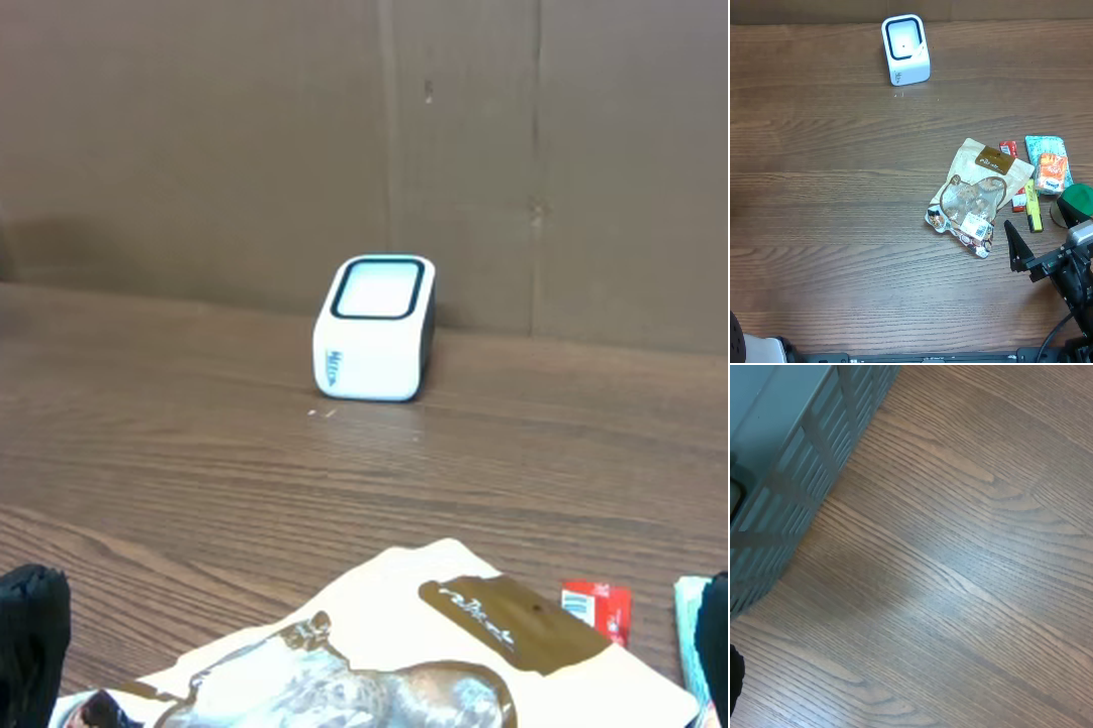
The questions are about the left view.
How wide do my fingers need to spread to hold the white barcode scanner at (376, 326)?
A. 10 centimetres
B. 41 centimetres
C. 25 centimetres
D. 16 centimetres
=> A
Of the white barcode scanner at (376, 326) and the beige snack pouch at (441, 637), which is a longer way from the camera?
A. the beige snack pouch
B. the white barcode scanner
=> B
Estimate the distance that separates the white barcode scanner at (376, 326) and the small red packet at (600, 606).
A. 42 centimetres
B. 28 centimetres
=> B
